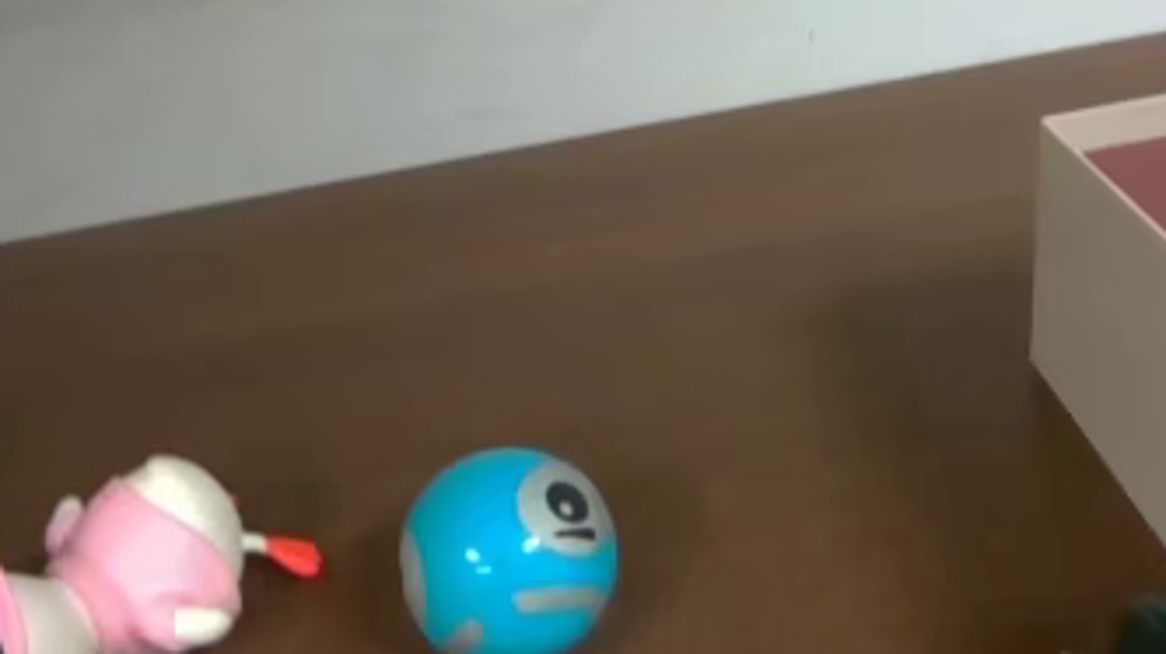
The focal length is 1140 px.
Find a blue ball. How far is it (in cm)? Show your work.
Position in the image: (509, 554)
Endpoints: (400, 559), (618, 559)
Size in the image = 618 − 400 = 218 px
True size ≈ 5.7 cm
Distance from the camera = focal length × true size ÷ size in the image = 1140 × 5.7 ÷ 218 = 29.8 cm
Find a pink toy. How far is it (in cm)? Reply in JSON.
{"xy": [134, 596], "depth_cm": 32.1}
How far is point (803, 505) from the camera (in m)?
0.354
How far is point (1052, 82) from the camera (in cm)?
58.9
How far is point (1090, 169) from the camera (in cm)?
31.6
